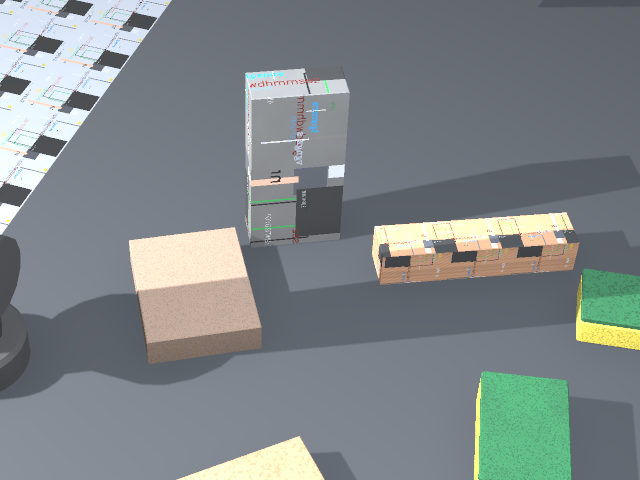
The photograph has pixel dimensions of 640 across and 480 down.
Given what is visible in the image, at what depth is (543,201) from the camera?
1.284 m

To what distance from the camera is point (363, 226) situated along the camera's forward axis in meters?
1.247

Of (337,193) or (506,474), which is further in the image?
(337,193)

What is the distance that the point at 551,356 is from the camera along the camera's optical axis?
1135 millimetres

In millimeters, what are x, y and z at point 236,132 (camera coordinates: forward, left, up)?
(1344, 87, 112)

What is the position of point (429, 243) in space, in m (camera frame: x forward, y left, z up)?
(1.179, -0.100, -0.003)

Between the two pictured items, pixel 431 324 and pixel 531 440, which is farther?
pixel 431 324

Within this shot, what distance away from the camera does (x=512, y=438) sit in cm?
102.0

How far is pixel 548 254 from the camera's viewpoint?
47.02 inches

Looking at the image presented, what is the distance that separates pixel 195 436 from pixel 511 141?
498mm

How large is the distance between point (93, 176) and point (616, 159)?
1.753 feet

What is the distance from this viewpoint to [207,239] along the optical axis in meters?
1.184

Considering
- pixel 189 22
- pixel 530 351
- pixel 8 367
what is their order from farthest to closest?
1. pixel 189 22
2. pixel 530 351
3. pixel 8 367

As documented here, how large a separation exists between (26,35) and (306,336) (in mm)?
2001

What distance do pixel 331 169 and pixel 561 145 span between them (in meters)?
0.304

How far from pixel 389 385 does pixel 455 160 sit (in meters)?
0.313

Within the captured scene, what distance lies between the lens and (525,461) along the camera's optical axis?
1005 millimetres

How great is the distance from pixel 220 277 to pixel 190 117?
0.269 meters

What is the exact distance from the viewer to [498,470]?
997 millimetres

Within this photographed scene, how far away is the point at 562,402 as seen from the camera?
1.049 meters

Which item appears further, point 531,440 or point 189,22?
point 189,22

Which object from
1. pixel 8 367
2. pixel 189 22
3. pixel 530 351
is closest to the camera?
pixel 8 367

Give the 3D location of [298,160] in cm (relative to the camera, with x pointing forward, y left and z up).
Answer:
(115.4, 1.9, 7.1)
